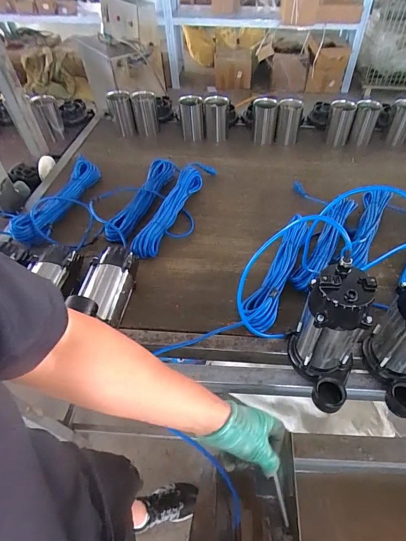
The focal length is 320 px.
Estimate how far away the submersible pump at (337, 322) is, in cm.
54.9
